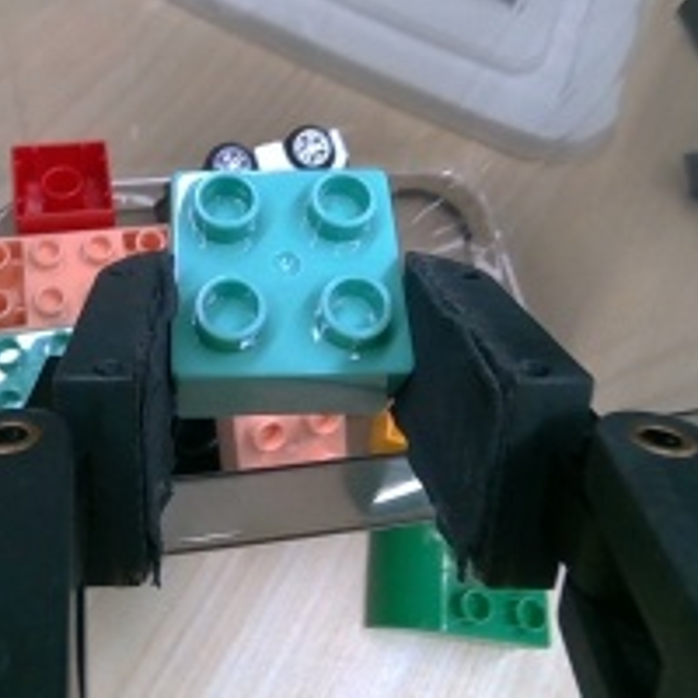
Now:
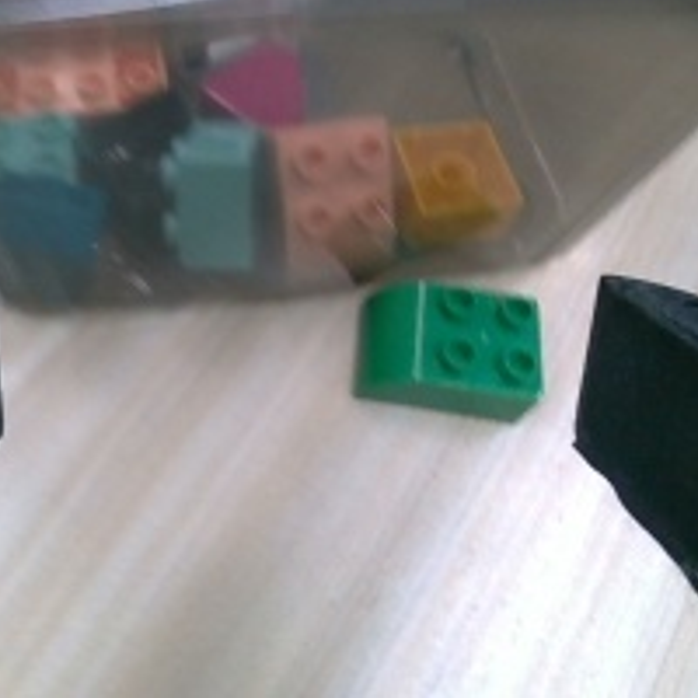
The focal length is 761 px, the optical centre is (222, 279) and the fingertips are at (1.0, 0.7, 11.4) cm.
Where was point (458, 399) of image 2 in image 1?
[471, 638]
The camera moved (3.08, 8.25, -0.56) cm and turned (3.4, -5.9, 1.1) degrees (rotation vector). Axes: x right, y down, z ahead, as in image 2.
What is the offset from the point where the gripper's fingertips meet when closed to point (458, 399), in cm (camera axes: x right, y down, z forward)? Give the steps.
Same point in image 1: (471, 638)
Lens distortion: small
With the camera's turn undone = (471, 638) rotated by (-3.4, 5.9, -1.1) degrees = (579, 705)
Shift in y = 705 - 399 = 306 px
Pixels from centre = 705 - 279 = 426 px
Depth = (focal length · move down - pixels from centre · move ahead) / shift = (761 · 8.25 - 426 · (-0.56)) / 306 = (6278.25 - (-238.56)) / 306 = 6516.81 / 306 = 21.3 cm
Right of the camera = (x - centre x) · depth / focal length = (458 - 222) · 21.3 / 761 = 6.6 cm
Down from the camera = (y - centre y) · depth / focal length = (399 - 279) · 21.3 / 761 = 3.4 cm
From the fingertips = (right, down, depth) - fingertips = (6.6, 3.4, 21.3) - (1.0, 0.7, 11.4) = (5.6, 2.7, 9.9) cm
Between the fingers? no
